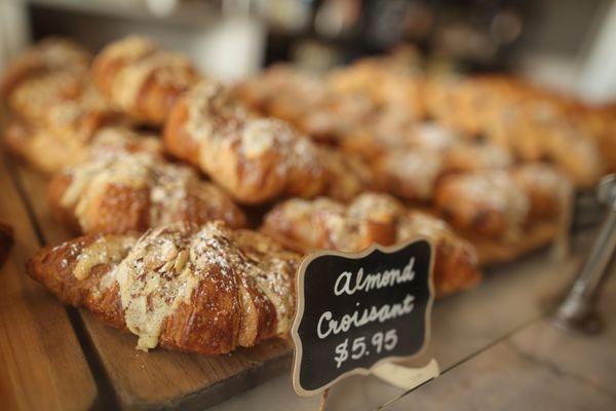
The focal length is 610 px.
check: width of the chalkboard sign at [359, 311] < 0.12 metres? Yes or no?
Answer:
yes
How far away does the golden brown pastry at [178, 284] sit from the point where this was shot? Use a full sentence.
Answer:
From the lens, the golden brown pastry at [178, 284] is about 0.300 metres away.
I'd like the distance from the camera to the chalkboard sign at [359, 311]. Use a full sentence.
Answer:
Looking through the camera, the chalkboard sign at [359, 311] is about 0.307 metres away.
